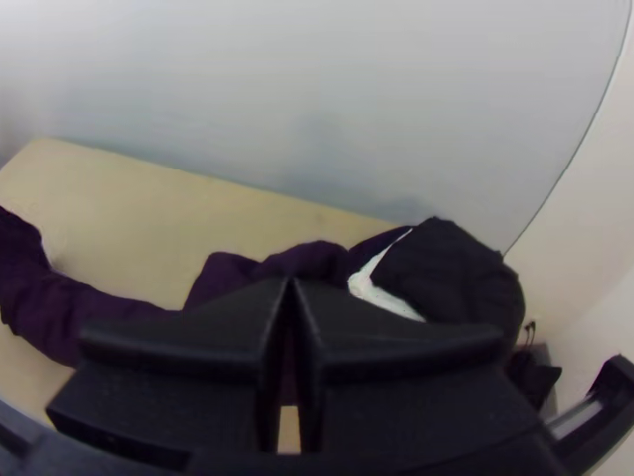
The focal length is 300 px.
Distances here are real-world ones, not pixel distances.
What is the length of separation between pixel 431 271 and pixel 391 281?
0.186 feet

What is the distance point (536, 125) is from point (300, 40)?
536mm

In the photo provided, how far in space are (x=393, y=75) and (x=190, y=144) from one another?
459mm

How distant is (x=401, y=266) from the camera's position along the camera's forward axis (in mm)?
401

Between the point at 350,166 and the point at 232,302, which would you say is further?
the point at 350,166

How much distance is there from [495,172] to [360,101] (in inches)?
14.33

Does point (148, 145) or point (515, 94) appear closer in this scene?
point (515, 94)

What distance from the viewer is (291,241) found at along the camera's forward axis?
0.566 m

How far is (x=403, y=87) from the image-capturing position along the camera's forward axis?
0.497 m

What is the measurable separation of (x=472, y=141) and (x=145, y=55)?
28.08 inches

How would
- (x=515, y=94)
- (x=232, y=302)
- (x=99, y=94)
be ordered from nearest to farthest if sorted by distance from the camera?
(x=232, y=302) < (x=515, y=94) < (x=99, y=94)

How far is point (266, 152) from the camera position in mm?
627

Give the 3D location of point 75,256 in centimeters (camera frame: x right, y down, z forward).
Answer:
(-43.6, 5.0, 42.2)

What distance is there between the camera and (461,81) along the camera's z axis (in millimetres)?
470

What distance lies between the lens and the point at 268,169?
2.155 feet

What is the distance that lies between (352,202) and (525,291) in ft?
2.674

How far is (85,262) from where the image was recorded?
0.424 m

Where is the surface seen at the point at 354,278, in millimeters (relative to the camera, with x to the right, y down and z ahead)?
(59, 63, 470)

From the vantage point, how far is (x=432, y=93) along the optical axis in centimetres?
49.8

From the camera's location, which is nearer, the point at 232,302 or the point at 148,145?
the point at 232,302

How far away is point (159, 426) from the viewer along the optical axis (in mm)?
30

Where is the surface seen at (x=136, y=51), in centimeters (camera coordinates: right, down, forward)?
(-37.0, -37.7, 45.4)

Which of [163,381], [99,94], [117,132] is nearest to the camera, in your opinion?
[163,381]
